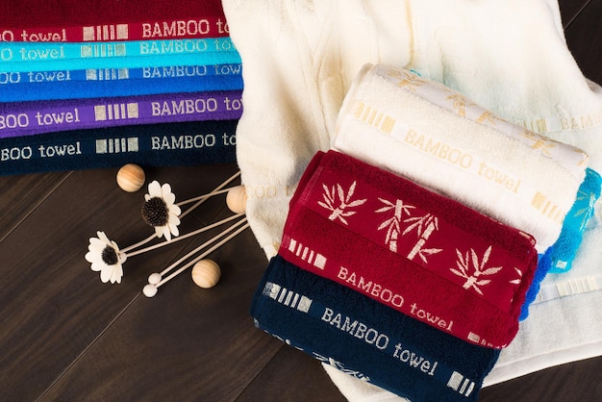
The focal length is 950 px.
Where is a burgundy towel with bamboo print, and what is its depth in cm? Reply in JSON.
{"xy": [410, 248], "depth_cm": 92.2}
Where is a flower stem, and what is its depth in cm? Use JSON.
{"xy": [185, 236], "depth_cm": 113.2}
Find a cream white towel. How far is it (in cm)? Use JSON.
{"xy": [459, 151], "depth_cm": 94.4}
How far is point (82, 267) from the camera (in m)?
1.13
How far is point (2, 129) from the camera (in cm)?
113.9
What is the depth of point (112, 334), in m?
1.11
